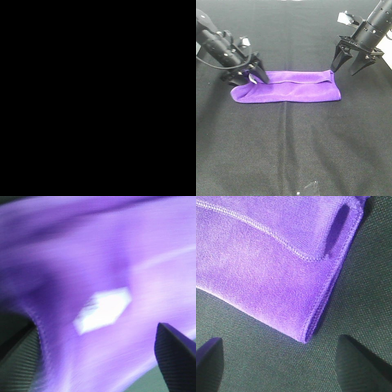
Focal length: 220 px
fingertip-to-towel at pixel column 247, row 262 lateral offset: 2.8 centimeters left
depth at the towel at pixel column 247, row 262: 21.7 centimeters
